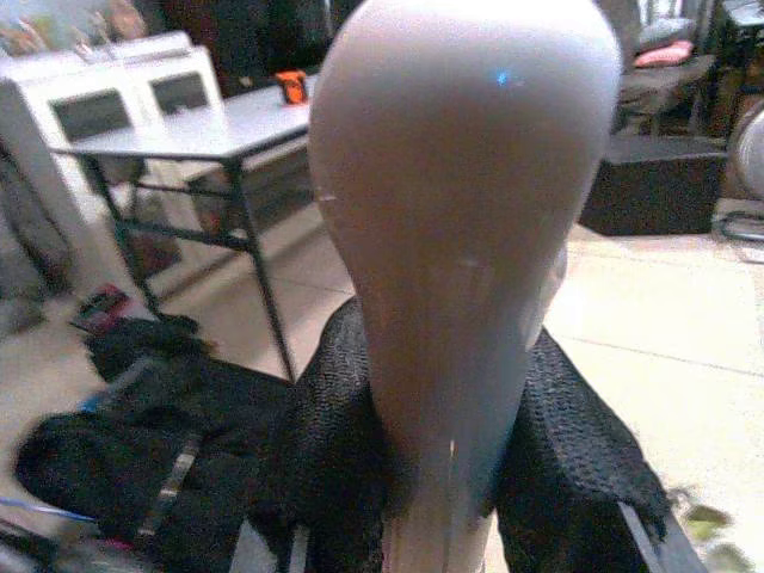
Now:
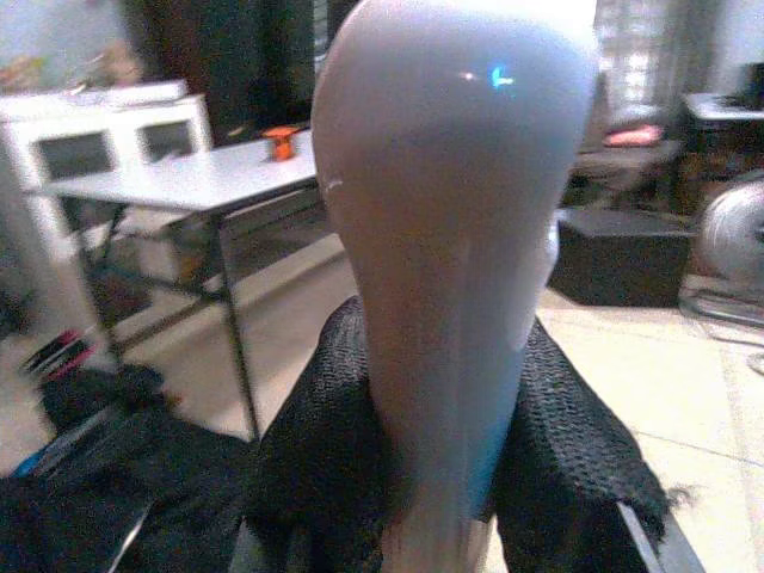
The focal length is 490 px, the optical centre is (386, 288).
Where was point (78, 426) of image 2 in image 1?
[126, 370]
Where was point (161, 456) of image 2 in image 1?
[204, 394]
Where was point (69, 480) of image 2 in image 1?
[124, 417]
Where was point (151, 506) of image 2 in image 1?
[199, 438]
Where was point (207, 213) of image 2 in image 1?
[226, 160]
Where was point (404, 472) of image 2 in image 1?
on the gripper
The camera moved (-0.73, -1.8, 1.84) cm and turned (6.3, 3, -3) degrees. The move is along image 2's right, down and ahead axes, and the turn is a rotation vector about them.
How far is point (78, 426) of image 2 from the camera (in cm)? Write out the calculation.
Match in image 1: (126, 370)
Lens distortion: small
With the camera's turn undone = (126, 370) rotated by (-6.3, -3, 3) degrees = (80, 415)
Parallax in y = 415 - 426 = -11 px
Pixels from centre = 415 - 288 = 127 px
Depth = (focal length × move down - pixels from centre × move ahead) / parallax = (490 × (-1.8) - 127 × 1.84) / (-11) = (-882 - 233.68) / (-11) = -1115.68 / (-11) = 101.4 cm
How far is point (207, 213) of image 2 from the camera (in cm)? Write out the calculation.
Match in image 1: (226, 160)
Lens distortion: small
With the camera's turn undone = (226, 160) rotated by (-6.3, -3, 3) degrees = (207, 206)
Parallax in y = 206 - 213 = -7 px, too small to triangulate
Depth by eye ≈ 90.8 cm
